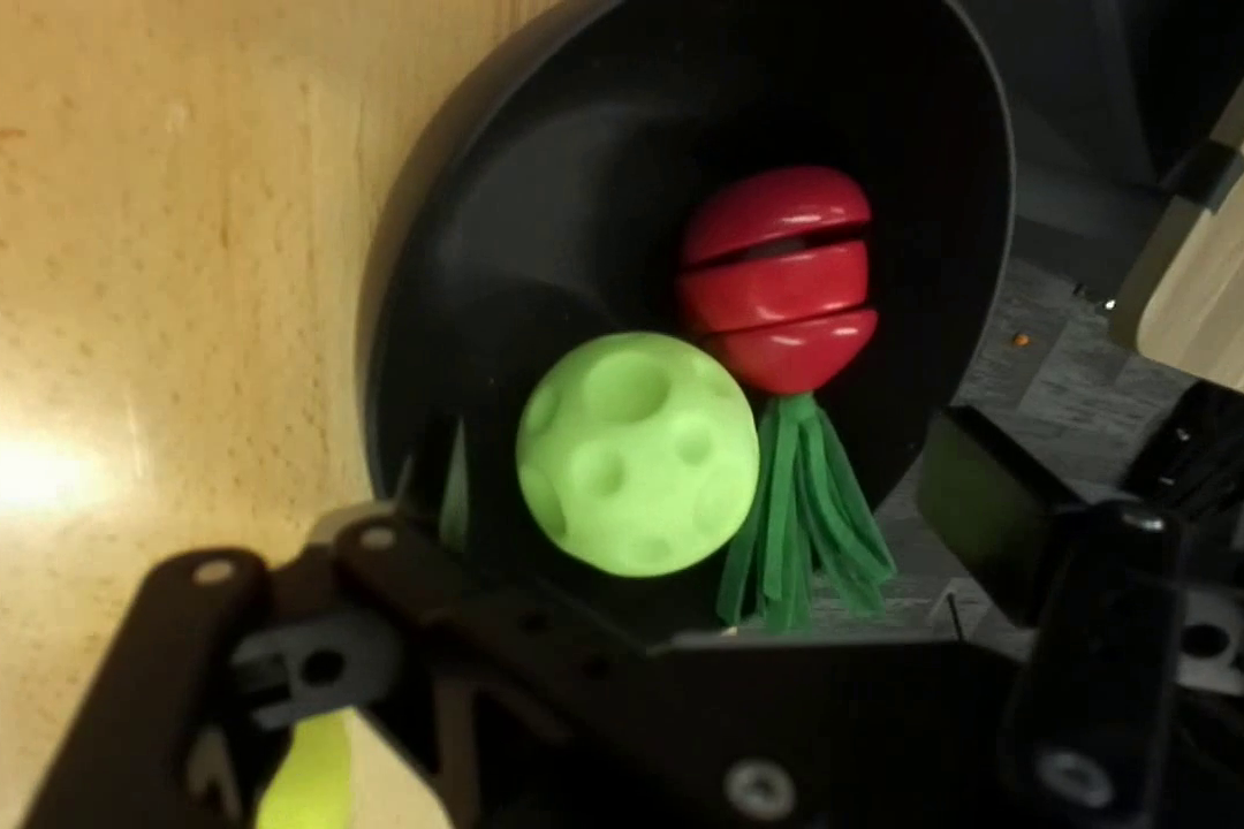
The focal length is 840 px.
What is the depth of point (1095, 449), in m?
2.219
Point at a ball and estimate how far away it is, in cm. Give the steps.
Position in the image: (639, 455)
Edge pixels: (637, 332), (637, 578)
Size in the image = 578 − 332 = 246 px
Actual size ≈ 6.3 cm
Depth = focal length × actual size ÷ size in the image = 840 × 6.3 ÷ 246 = 21.5 cm
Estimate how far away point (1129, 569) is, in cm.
10.1
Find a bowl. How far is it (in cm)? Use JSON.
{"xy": [550, 197], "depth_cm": 22.3}
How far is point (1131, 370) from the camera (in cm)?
209.9
